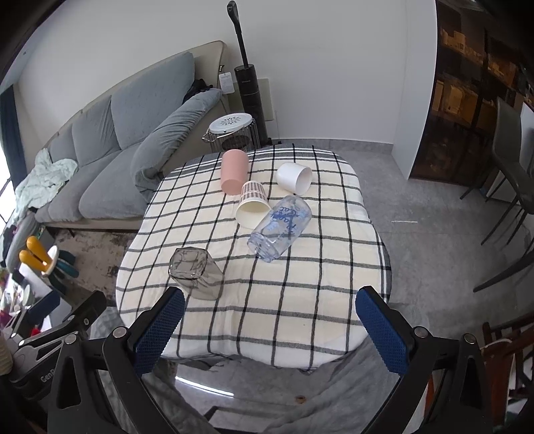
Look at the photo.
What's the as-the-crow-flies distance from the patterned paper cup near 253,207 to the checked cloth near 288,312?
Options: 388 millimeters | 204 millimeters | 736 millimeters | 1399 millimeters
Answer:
204 millimeters
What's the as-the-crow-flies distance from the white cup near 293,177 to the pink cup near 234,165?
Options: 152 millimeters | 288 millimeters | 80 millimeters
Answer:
152 millimeters
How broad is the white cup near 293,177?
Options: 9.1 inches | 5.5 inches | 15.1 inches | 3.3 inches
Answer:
3.3 inches
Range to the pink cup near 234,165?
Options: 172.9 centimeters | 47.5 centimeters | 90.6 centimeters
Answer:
47.5 centimeters
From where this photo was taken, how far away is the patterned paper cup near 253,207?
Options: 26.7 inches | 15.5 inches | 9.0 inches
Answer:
15.5 inches
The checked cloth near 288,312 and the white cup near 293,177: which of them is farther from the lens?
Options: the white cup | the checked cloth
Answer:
the white cup
